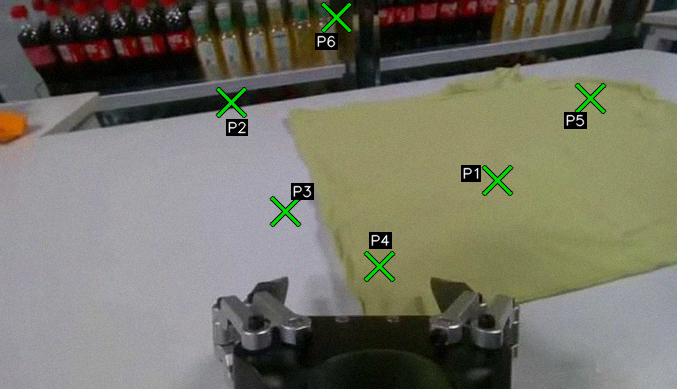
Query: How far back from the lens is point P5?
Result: 0.528 m.
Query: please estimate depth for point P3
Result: 0.345 m.
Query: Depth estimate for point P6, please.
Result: 1.052 m.
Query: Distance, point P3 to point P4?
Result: 0.119 m.
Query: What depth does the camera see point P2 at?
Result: 1.285 m.
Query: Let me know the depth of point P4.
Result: 0.273 m.
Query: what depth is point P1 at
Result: 0.364 m.
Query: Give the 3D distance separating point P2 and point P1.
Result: 1.132 m.
